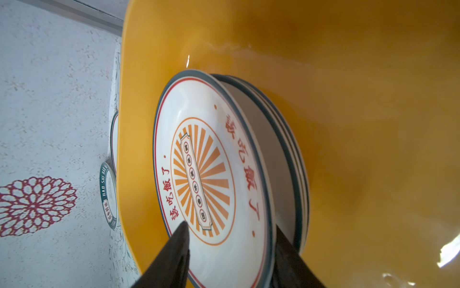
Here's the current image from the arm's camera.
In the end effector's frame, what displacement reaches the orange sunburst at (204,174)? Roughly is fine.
left by 18 mm, then up by 5 mm, then forward by 44 mm
